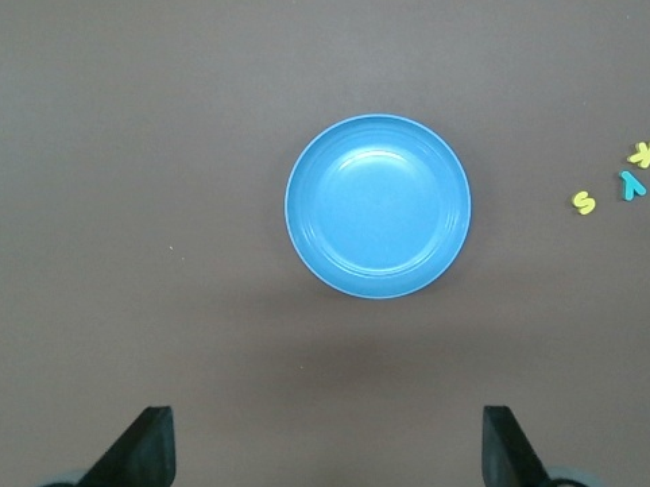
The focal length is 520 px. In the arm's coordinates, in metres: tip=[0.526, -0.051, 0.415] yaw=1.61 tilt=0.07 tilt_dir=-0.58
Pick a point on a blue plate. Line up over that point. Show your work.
Blue plate: pixel (378, 205)
Where the gripper would land: (368, 223)
Gap right in the image ≈ 0.011 m
Gap up in the image ≈ 0.019 m
Image right, in the arm's axes = (cos(yaw), sin(yaw)) = (cos(1.61), sin(1.61)) = (-0.039, 0.999)
Image up, in the arm's axes = (-sin(yaw), cos(yaw)) = (-0.999, -0.039)
Move = gap right × image right + gap up × image up = 0.011 × (-0.039, 0.999) + 0.019 × (-0.999, -0.039) = (-0.019, 0.010) m
New position = tip + move = (0.526, -0.051) + (-0.019, 0.010) = (0.507, -0.041) m
Length of the move = √((-0.019)² + 0.010²) = 0.021 m
Lined up to begin with (within 0.02 m)? 0.021 ≥ 0.02, so no
